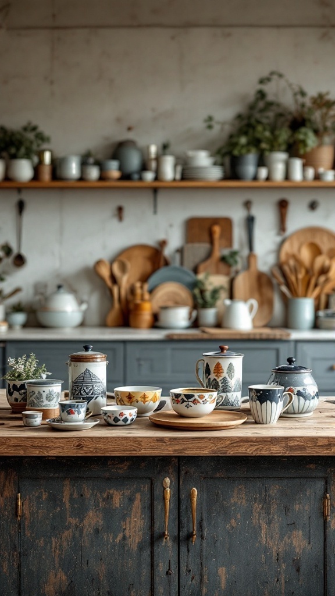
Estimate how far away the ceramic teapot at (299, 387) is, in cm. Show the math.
Endpoints: (292, 356), (292, 417)
True size: about 18.6 cm
Size in the image = 417 - 356 = 61 px
Focal length: about 660 px
Distance from the camera = focal length * true size / size in the image = 660 * 18.6 / 61 = 201.2 cm
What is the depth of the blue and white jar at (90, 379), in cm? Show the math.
Endpoints: (91, 345), (89, 411)
True size: about 20.2 cm
Size in the image = sqrt((91 - 89)^2 + (411 - 345)^2) = 66 px
Distance from the camera = focal length * true size / size in the image = 660 * 20.2 / 66 = 202.0 cm
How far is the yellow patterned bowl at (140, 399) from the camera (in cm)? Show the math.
Endpoints: (114, 399), (160, 399)
True size: about 14.2 cm
Size in the image = 160 - 114 = 46 px
Distance from the camera = focal length * true size / size in the image = 660 * 14.2 / 46 = 203.7 cm
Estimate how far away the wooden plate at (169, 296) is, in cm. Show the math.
Endpoints: (150, 298), (193, 298)
True size: about 31.2 cm
Size in the image = 193 - 150 = 43 px
Distance from the camera = focal length * true size / size in the image = 660 * 31.2 / 43 = 478.9 cm
